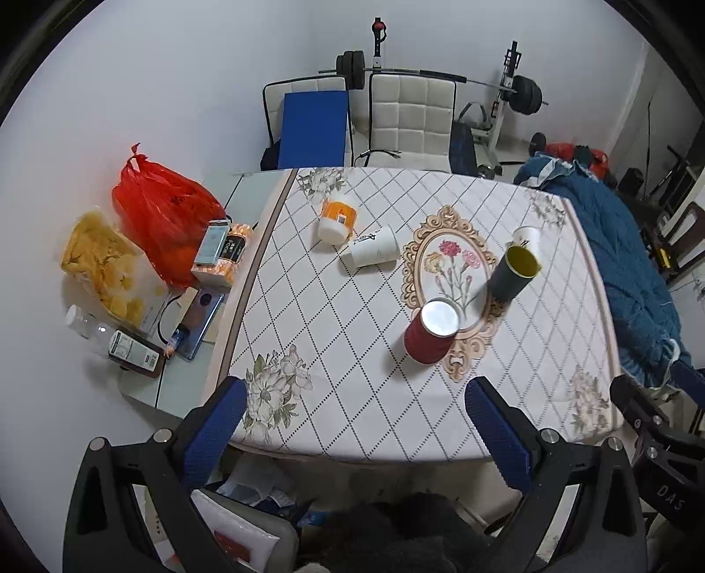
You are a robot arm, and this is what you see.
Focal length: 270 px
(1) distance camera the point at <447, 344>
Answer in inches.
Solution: 15.6 inches.
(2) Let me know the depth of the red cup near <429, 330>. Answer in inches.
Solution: 14.5 inches.
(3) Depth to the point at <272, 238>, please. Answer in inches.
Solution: 23.8 inches.
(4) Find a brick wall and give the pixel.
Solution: No brick wall visible.
